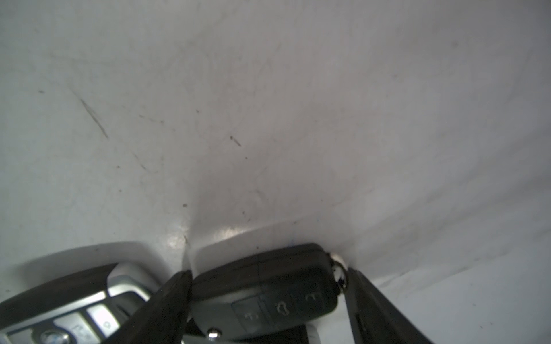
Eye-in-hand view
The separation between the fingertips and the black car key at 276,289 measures 21mm.
